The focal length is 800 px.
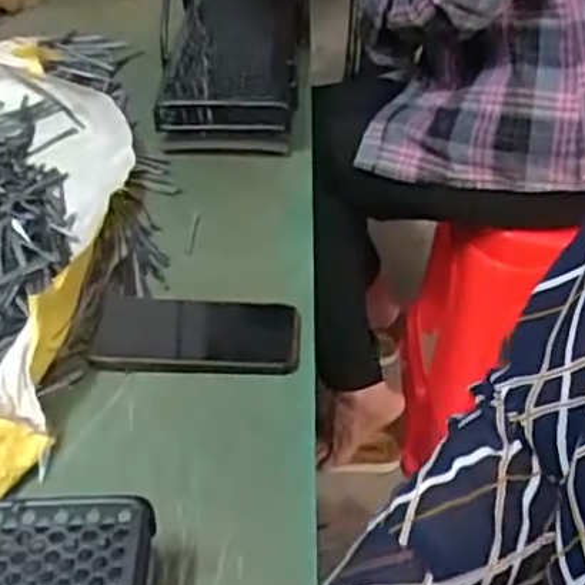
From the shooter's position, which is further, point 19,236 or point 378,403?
point 378,403

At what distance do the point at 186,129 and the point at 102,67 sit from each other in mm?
266

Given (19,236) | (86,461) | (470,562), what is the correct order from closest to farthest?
(470,562), (86,461), (19,236)

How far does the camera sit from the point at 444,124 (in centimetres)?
100.6

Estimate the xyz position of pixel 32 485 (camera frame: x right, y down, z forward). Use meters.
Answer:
(-0.175, 0.130, 0.563)

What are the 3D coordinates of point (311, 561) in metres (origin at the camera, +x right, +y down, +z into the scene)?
(0.012, 0.168, 0.515)

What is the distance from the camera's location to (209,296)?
2.322ft

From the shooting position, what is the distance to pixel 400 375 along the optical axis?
5.053ft

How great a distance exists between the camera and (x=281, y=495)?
56.1 cm

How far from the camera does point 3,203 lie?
0.776m

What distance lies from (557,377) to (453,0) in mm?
668

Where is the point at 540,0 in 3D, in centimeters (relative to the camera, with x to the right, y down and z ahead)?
(29.6, -34.9, 93.0)

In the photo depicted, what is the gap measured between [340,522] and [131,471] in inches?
31.01

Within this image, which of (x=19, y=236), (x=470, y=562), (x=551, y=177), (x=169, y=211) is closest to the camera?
(x=470, y=562)

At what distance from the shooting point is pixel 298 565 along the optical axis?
1.682 ft

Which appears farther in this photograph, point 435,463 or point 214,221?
point 214,221

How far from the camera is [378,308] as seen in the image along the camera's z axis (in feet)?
4.724

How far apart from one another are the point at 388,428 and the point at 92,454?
81.9 cm

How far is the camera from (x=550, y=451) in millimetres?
372

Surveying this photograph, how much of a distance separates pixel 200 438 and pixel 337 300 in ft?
2.141

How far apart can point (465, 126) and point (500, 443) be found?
67.8cm

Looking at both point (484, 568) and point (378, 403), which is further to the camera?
point (378, 403)

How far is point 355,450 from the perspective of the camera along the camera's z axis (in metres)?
1.291
